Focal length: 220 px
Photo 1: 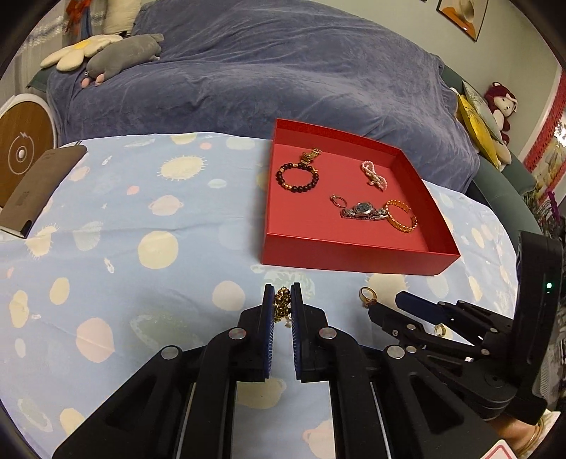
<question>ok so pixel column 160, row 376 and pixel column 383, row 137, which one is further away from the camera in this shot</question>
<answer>Pixel column 383, row 137</answer>
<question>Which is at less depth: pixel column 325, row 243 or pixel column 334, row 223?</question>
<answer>Pixel column 325, row 243</answer>
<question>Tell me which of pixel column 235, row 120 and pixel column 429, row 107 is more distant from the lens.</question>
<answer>Pixel column 429, row 107</answer>
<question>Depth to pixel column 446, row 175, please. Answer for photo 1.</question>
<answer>32.9 inches</answer>
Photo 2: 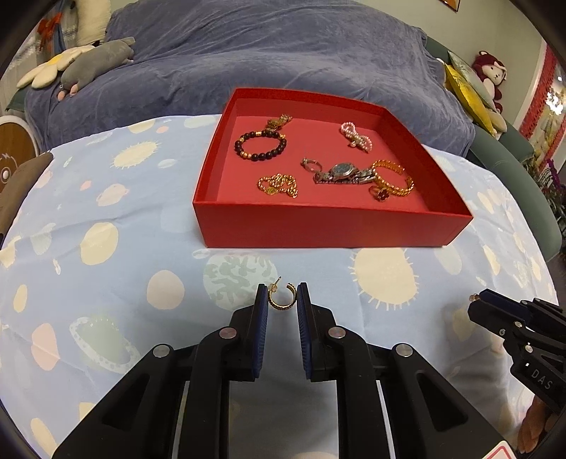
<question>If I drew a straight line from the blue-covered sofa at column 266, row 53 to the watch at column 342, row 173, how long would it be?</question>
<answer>32.6 inches</answer>
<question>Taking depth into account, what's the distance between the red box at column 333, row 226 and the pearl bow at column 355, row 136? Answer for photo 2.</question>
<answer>7.6 inches</answer>
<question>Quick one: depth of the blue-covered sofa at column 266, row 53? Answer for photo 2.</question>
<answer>25.9 inches</answer>
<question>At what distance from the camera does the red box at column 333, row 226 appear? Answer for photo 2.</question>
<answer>5.9 inches</answer>
